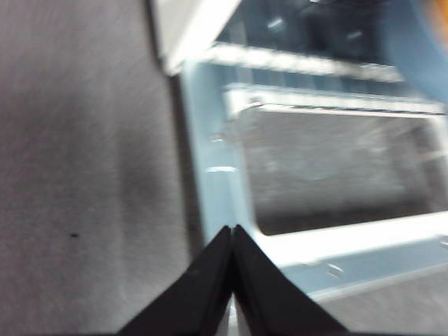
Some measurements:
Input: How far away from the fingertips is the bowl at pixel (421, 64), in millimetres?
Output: 229 mm
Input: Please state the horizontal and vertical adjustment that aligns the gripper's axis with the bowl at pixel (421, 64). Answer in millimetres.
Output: right: 144 mm, up: 36 mm
